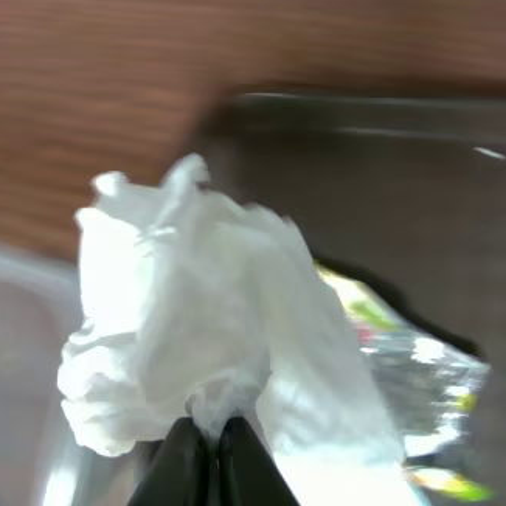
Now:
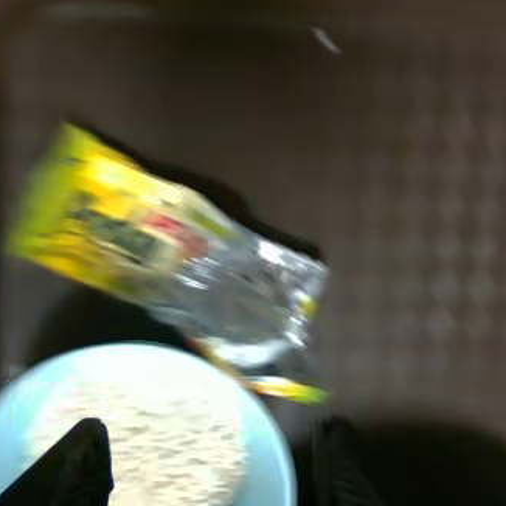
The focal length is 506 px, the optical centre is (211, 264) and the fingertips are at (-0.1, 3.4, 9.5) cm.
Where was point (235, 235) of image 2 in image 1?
[395, 327]
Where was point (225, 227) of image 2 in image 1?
[385, 318]
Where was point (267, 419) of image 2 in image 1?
out of view
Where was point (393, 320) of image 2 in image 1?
out of view
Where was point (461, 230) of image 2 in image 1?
out of view
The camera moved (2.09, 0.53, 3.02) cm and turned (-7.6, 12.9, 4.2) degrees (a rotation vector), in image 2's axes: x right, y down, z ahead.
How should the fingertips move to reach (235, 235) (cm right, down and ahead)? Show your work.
Same point in image 1: (395, 327)
Lens distortion: small
With the camera's turn undone = (395, 327) rotated by (7.6, -12.9, -4.2) degrees = (275, 249)
Parallax in x = 275 - 235 = 40 px
Pixels from centre = 275 - 211 = 64 px
Depth = (focal length · move right - pixels from centre · move ahead) / parallax = (506 · 2.09 - 64 · 3.02) / 40 = (1057.54 - 193.28) / 40 = 864.26 / 40 = 21.6 cm
Right of the camera = (x - centre x) · depth / focal length = (235 - 211) · 21.6 / 506 = 1.0 cm
Down from the camera = (y - centre y) · depth / focal length = (235 - 264) · 21.6 / 506 = -1.2 cm
From the fingertips = (right, down, depth) - fingertips = (1.0, -1.2, 21.6) - (-0.1, 3.4, 9.5) = (1.1, -4.6, 12.1) cm
Would closing now pinch that exact spot? no
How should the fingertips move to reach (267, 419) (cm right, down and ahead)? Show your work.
Same point in image 1: out of view, so can't triangulate
Estimated depth ≈ 17.9 cm
Right of the camera = (x - centre x) · depth / focal length = (267 - 211) · 17.9 / 506 = 2.0 cm
Down from the camera = (y - centre y) · depth / focal length = (419 - 264) · 17.9 / 506 = 5.5 cm
From the fingertips = (right, down, depth) - fingertips = (2.0, 5.5, 17.9) - (-0.1, 3.4, 9.5) = (2.1, 2.1, 8.4) cm
Would closing now pinch that exact spot? no
